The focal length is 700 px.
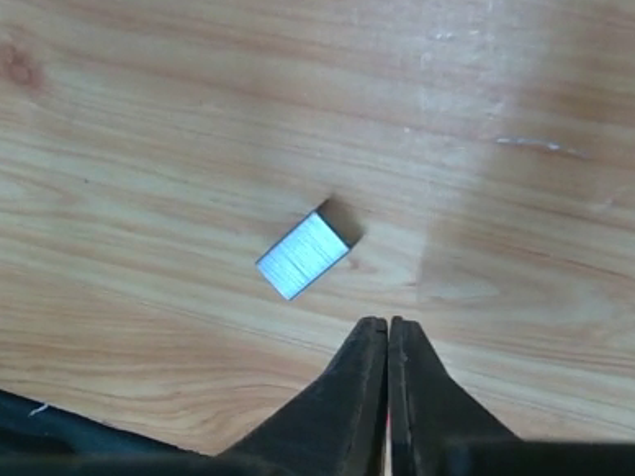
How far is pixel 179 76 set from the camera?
0.557 ft

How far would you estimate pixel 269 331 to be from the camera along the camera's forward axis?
0.630ft

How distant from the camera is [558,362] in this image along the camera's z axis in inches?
6.29

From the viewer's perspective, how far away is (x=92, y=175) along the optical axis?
7.63 inches

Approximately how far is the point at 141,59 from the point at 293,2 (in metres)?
0.04

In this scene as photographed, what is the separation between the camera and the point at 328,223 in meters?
0.17

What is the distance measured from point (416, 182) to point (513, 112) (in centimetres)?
2.7

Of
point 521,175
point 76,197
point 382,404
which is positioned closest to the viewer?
point 382,404

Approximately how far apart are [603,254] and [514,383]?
41 mm

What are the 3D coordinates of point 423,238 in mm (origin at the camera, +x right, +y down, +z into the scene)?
(25, 0, 161)

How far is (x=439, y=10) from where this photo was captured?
138 mm

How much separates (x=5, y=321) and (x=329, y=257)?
0.413 feet

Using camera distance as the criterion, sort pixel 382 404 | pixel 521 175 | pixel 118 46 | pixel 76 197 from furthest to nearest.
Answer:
pixel 76 197, pixel 118 46, pixel 521 175, pixel 382 404

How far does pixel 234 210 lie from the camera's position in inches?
7.07

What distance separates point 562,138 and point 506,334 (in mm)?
50

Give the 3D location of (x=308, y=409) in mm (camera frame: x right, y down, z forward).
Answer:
(-1, 23, 94)

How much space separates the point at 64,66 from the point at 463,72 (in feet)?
0.33

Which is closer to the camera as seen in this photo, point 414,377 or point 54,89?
point 414,377

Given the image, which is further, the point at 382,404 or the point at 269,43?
the point at 269,43

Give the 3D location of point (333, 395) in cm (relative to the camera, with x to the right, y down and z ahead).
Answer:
(0.2, 2.2, 9.9)

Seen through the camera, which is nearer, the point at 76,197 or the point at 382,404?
the point at 382,404

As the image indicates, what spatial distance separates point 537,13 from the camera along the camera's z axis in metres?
0.13

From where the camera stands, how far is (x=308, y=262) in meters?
0.17
